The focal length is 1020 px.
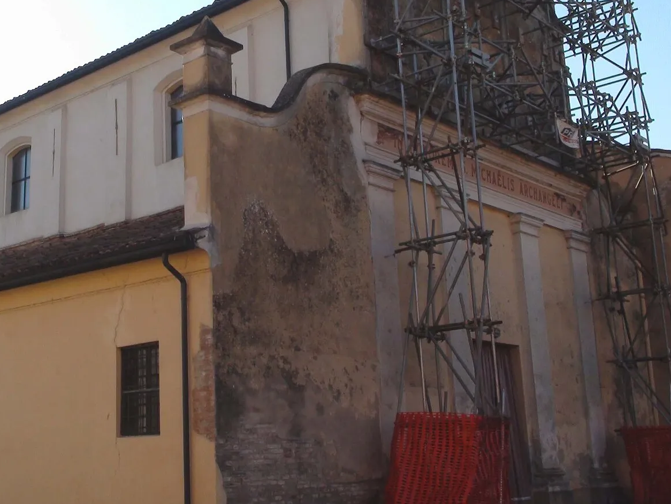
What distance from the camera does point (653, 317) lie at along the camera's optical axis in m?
21.5

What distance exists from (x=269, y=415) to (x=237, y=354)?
0.85 meters

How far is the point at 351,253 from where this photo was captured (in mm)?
13991

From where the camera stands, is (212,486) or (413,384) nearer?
(212,486)

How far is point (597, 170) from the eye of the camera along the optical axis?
2086cm

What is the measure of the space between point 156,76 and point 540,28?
792 centimetres

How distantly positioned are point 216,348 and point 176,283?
3.49ft

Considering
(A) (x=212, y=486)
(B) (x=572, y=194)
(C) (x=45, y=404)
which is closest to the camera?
(A) (x=212, y=486)

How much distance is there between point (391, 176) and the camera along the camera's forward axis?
15.1m

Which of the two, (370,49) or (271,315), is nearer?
(271,315)

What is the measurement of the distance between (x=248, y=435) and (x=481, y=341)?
5207 mm

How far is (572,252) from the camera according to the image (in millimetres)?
20255

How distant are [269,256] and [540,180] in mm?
8289

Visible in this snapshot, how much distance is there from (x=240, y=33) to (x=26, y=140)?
6.52 metres

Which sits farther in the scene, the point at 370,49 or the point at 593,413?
the point at 593,413

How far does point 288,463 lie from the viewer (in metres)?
12.2

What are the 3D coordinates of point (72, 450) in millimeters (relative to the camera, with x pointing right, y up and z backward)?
(-3360, -2539, -12949)

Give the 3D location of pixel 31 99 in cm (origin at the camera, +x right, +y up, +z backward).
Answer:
(-628, 315, -2055)

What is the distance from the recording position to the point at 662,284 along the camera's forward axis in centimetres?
1952

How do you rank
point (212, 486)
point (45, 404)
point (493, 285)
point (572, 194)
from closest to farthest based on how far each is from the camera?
point (212, 486) < point (45, 404) < point (493, 285) < point (572, 194)

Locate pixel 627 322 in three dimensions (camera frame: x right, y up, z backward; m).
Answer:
(5.68, -1.37, -20.79)

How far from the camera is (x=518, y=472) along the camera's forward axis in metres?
17.2

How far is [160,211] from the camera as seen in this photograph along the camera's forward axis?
1720 centimetres
